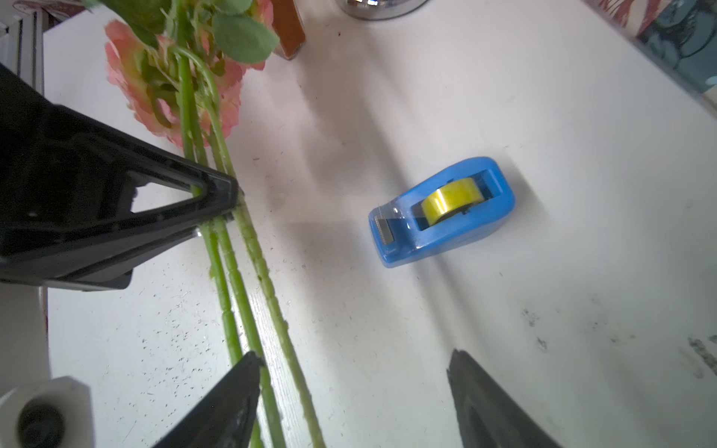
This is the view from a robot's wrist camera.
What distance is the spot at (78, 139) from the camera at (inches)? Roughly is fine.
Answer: 4
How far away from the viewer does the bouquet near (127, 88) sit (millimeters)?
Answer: 148
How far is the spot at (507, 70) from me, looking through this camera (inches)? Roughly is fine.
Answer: 11
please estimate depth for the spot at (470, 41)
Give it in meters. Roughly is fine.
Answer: 0.30
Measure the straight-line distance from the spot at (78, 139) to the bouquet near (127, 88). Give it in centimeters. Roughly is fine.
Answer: 6
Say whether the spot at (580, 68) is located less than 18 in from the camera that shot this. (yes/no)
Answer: yes
